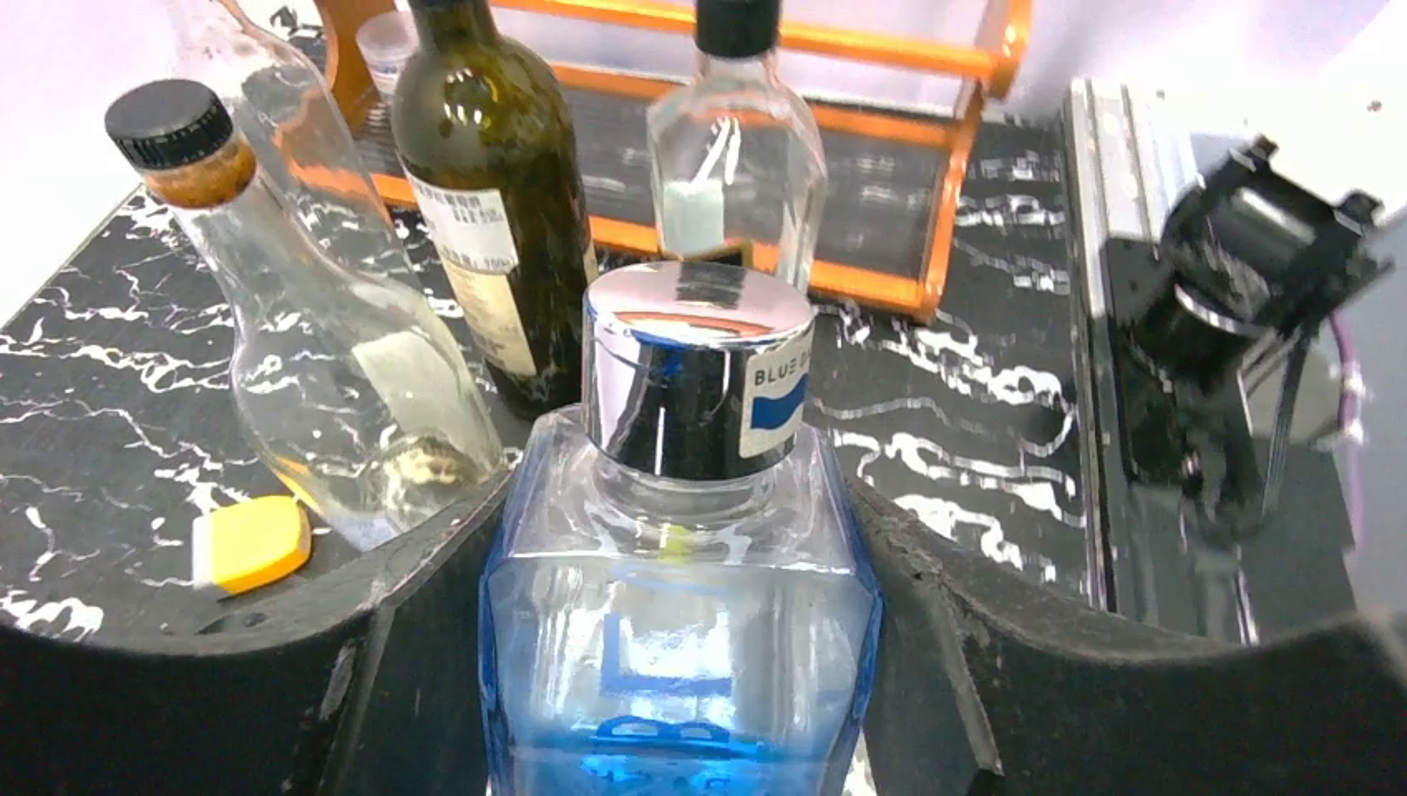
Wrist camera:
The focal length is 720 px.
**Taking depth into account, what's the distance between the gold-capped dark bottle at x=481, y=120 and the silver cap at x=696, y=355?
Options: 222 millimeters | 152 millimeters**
222 millimeters

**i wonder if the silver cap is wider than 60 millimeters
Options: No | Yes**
No

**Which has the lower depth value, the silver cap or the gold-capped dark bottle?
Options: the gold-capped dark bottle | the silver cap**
the silver cap

